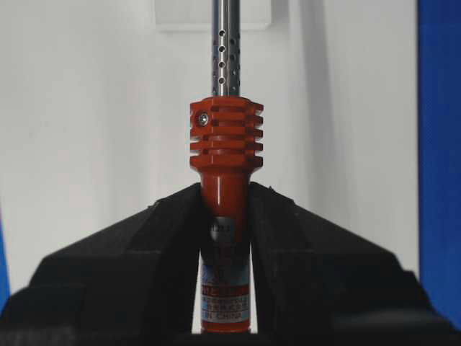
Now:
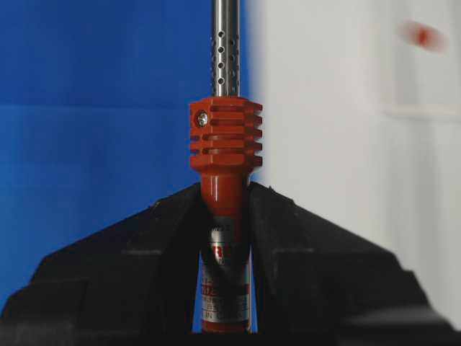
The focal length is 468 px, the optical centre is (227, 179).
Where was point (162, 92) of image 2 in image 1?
out of view
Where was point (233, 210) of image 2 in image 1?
moved
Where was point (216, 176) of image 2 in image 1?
moved
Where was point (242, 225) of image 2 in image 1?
moved
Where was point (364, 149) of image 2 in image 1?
[148, 81]
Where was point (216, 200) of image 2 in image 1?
moved
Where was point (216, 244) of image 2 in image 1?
moved
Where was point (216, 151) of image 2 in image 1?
moved
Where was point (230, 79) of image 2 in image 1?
moved
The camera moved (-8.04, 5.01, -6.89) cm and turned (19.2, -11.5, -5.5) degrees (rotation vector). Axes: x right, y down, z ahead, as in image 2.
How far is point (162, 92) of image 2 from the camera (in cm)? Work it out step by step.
Same point in image 1: out of view, so can't triangulate
Estimated depth ~ 32.7 cm
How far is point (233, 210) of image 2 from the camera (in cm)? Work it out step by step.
Same point in image 1: it moved, so can't triangulate
Estimated depth ~ 14.7 cm
